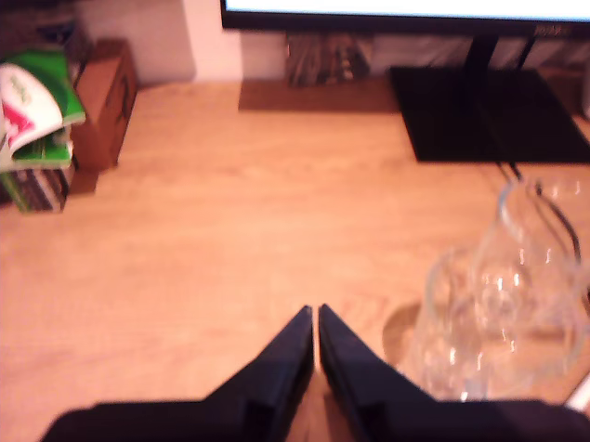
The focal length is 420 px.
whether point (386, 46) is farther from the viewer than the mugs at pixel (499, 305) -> yes
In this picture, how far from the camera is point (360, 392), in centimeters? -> 8.0 cm
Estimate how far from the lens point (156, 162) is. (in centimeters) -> 40.0 cm
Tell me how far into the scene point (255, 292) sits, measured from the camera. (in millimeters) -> 303 mm
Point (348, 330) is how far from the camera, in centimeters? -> 11.0 cm
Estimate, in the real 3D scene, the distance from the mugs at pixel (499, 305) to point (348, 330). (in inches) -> 8.9 in
